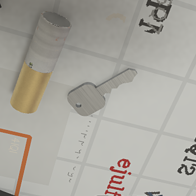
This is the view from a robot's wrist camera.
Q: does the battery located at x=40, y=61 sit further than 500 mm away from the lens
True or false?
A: False.
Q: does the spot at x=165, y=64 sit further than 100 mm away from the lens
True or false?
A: True.
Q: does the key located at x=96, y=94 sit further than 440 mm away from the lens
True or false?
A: False.
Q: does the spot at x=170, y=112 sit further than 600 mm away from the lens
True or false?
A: False.
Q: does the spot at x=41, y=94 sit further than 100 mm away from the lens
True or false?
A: True.
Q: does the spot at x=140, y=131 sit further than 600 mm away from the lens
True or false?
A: False.
